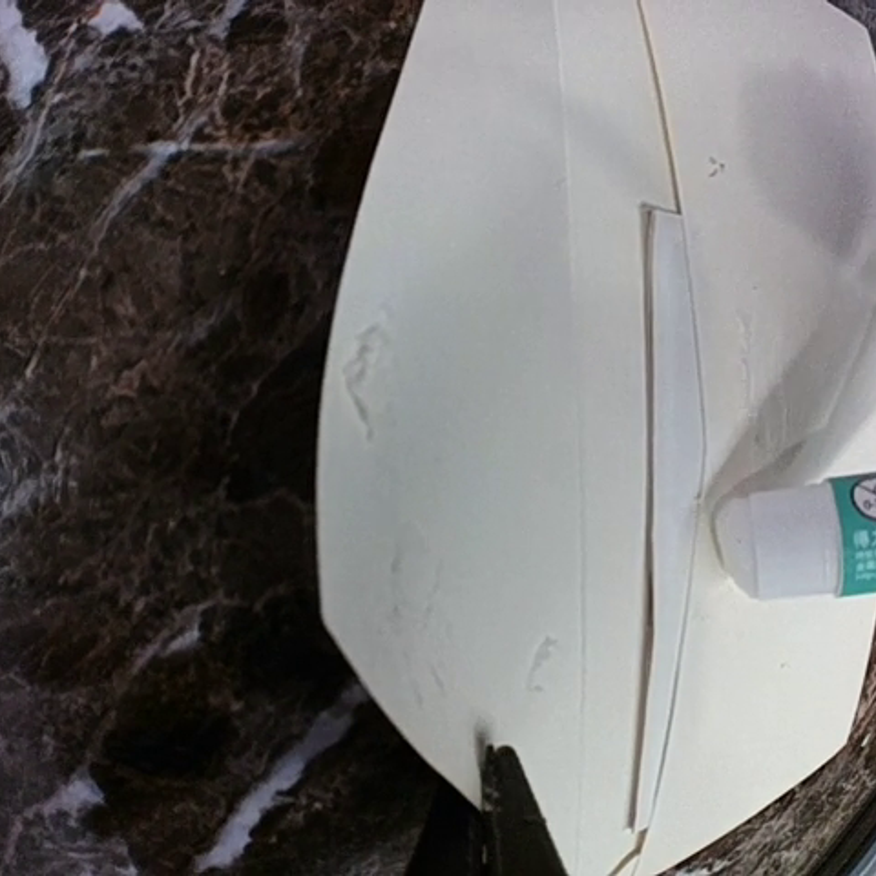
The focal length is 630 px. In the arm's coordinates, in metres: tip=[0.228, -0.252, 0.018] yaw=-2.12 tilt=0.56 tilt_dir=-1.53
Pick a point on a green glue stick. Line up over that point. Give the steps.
Green glue stick: at (864, 533)
Where the gripper would land: (467, 754)
Error right in the image ≈ 0.062 m
Error up in the image ≈ 0.036 m
Image right, in the arm's axes = (cos(yaw), sin(yaw)) = (cos(-2.12), sin(-2.12)) = (-0.522, -0.853)
Image up, in the arm's axes = (-sin(yaw), cos(yaw)) = (0.853, -0.522)
Move = error right · image right + error up · image up = 0.062 · (-0.522, -0.853) + 0.036 · (0.853, -0.522) = (-0.002, -0.072) m
Goal = tip + move = (0.228, -0.252) + (-0.002, -0.072) = (0.226, -0.324) m
Distance to move = √((-0.002)² + (-0.072)²) = 0.072 m
Lined up already (within 0.02 m)? 0.072 ≥ 0.02, so no
